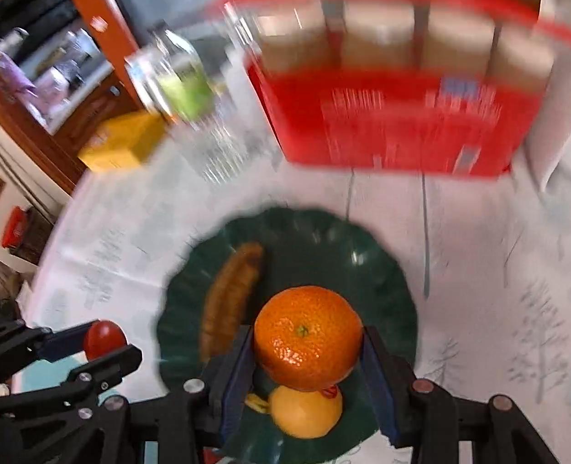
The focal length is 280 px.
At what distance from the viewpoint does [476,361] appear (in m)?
0.18

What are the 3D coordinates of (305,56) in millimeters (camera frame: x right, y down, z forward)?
(12, -140, 189)

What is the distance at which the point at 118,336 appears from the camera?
5.79 inches

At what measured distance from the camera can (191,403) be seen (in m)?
0.06

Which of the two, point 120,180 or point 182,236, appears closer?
point 182,236

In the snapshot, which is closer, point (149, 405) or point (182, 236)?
point (149, 405)

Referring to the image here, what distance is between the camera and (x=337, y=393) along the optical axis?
0.17 metres

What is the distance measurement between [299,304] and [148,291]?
0.26 m

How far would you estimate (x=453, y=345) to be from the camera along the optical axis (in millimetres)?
198

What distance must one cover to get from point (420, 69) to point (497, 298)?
0.718ft

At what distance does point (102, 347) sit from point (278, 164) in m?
0.28

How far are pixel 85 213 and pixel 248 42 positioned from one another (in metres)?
0.42

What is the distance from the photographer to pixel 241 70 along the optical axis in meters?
0.31

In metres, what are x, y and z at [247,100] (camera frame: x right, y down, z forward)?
(-0.054, -0.180, 0.350)

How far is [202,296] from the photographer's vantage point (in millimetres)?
265

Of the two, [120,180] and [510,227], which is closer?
[510,227]

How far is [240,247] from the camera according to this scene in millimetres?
279
